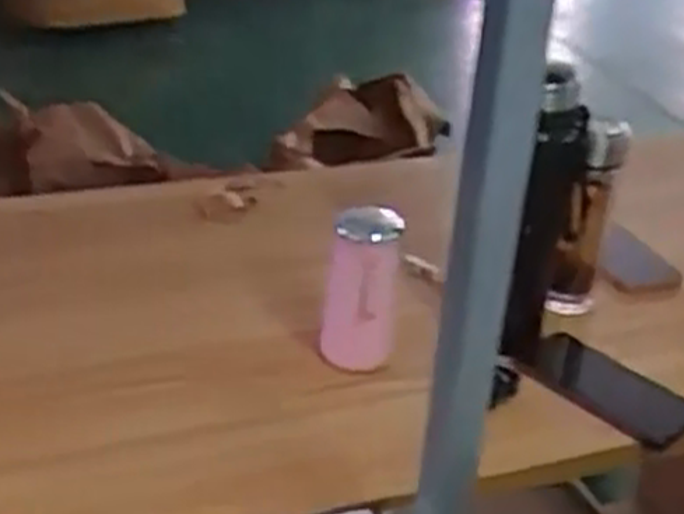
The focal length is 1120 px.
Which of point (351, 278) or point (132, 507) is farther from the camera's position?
point (351, 278)

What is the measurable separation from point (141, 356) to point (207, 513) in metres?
0.224

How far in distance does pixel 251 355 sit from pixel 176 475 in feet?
0.603

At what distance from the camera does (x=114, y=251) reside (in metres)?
1.234

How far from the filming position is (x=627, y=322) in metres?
1.146

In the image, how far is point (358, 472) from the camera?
0.894 metres

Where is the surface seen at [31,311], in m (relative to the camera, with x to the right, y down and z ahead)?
(-0.307, 0.054, 1.110)

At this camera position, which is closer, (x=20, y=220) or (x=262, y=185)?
(x=20, y=220)

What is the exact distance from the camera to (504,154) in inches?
22.31

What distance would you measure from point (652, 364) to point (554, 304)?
121 millimetres

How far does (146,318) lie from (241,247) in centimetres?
20.1

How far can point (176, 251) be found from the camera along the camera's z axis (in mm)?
1235

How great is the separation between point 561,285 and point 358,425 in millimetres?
306

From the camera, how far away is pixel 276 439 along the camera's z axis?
93.8 cm

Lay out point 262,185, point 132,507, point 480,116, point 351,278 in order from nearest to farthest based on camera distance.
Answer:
point 480,116, point 132,507, point 351,278, point 262,185

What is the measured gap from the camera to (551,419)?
0.970 metres

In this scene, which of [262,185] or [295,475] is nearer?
[295,475]

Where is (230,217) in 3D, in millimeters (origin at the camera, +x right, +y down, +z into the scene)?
(-133, -46, 1333)

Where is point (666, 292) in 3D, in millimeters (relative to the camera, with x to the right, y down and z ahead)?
(346, 37, 1183)

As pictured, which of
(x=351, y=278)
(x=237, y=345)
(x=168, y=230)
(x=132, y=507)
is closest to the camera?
(x=132, y=507)

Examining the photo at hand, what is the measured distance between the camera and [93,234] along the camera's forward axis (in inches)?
50.10

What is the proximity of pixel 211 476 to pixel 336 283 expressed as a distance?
0.638 ft

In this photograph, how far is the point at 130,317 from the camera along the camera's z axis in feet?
3.632
